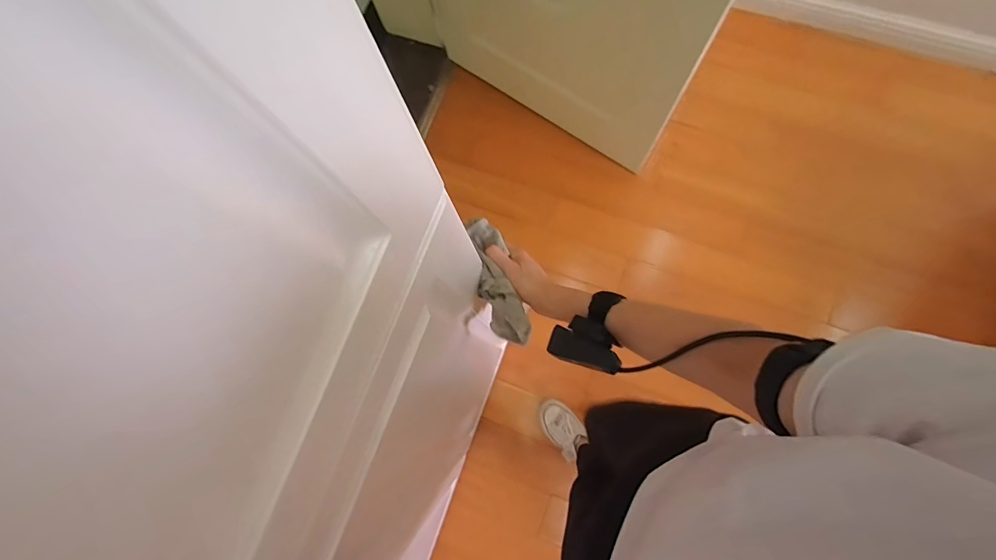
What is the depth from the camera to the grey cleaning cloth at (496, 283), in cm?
52.9
